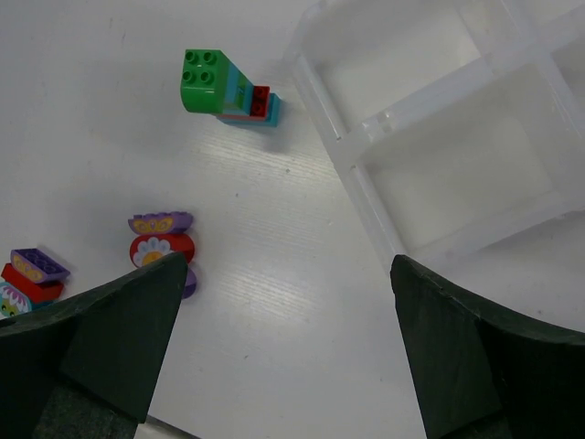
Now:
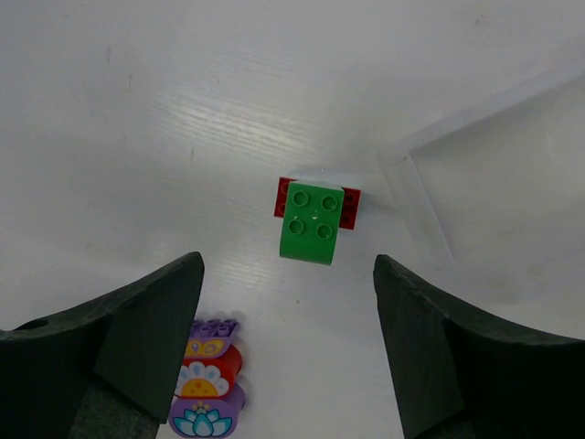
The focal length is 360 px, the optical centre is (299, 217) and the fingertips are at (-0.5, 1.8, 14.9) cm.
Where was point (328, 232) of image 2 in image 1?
[208, 77]
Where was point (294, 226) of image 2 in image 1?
[186, 75]
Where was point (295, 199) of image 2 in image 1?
[187, 57]
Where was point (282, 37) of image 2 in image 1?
out of view
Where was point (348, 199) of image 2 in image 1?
[258, 93]
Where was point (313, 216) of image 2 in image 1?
[198, 66]
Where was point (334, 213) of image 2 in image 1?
[212, 64]
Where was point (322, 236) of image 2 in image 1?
[203, 79]
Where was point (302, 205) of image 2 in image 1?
[191, 60]
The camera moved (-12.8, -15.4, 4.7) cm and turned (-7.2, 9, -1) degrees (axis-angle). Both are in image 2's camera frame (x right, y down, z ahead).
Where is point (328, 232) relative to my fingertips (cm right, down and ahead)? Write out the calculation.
Match in image 1: (208, 77)
Lens distortion: small
Without the rotation = (208, 77) rotated by (7.2, -9, 1) degrees = (140, 10)
Parallax in y = 10 - 232 = -222 px
Pixels from centre = 10 - 217 = -207 px
Depth = (focal length * move down - pixels from centre * move ahead) / parallax = (360 * (-15.4) - (-207) * 4.7) / (-222) = (-5544 - (-972.9)) / (-222) = -4571.1 / (-222) = 20.6 cm
Right of the camera = (x - centre x) * depth / focal length = (328 - 299) * 20.6 / 360 = 1.7 cm
Down from the camera = (y - centre y) * depth / focal length = (232 - 217) * 20.6 / 360 = 0.9 cm
Offset = (right, down, depth) - fingertips = (1.7, 0.9, 20.6) - (-0.5, 1.8, 14.9) = (2.2, -0.9, 5.7) cm
Would closing now pinch that exact spot? no
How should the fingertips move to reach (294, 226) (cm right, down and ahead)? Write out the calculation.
Match in image 1: (186, 75)
Lens distortion: small
Without the rotation = (186, 75) rotated by (7.2, -9, 1) degrees = (114, 5)
Parallax in y = 5 - 226 = -221 px
Pixels from centre = 5 - 217 = -212 px
Depth = (focal length * move down - pixels from centre * move ahead) / parallax = (360 * (-15.4) - (-212) * 4.7) / (-221) = (-5544 - (-996.4)) / (-221) = -4547.6 / (-221) = 20.6 cm
Right of the camera = (x - centre x) * depth / focal length = (294 - 299) * 20.6 / 360 = -0.3 cm
Down from the camera = (y - centre y) * depth / focal length = (226 - 217) * 20.6 / 360 = 0.5 cm
Offset = (right, down, depth) - fingertips = (-0.3, 0.5, 20.6) - (-0.5, 1.8, 14.9) = (0.2, -1.3, 5.7) cm
Would closing now pinch that exact spot? no
